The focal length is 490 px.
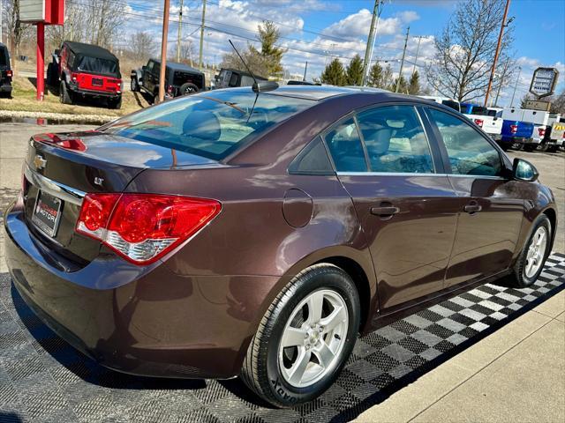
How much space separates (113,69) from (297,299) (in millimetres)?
21420

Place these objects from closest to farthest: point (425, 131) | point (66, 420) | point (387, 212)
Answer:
1. point (66, 420)
2. point (387, 212)
3. point (425, 131)

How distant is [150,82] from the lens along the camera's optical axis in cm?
2455

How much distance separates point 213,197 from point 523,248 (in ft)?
10.3

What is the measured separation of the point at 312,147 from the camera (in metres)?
2.45

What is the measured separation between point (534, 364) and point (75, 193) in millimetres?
2704

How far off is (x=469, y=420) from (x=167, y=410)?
57.2 inches

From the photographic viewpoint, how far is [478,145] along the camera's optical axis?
11.9 feet

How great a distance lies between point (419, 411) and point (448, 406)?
17cm

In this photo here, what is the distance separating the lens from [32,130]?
11.4 m

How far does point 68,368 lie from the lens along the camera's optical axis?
2643 mm

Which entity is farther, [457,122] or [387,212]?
[457,122]

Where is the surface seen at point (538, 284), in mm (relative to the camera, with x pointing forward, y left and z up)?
(4738, -2495, -709)

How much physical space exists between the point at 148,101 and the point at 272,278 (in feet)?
84.5

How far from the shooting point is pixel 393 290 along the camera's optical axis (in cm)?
281

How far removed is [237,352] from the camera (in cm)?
212

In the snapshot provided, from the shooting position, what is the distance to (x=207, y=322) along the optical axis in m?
2.02

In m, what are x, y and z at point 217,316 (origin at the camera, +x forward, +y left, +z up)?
(2.04, 0.27, -0.44)

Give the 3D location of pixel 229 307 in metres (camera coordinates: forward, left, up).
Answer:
(2.05, 0.22, -0.41)

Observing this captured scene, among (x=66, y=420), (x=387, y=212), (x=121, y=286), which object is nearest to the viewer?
(x=121, y=286)

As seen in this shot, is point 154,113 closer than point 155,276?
No

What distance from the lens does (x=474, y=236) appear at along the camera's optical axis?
3.36 m

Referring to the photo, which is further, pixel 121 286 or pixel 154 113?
pixel 154 113
